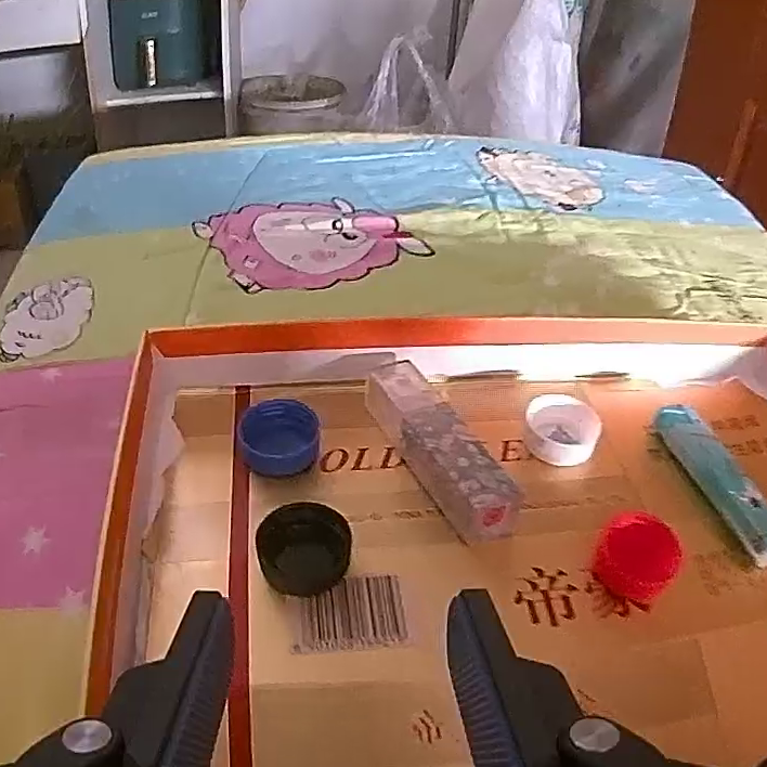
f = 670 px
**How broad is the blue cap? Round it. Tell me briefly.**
Probably around 3 cm.

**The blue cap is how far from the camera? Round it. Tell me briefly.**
24 cm, roughly.

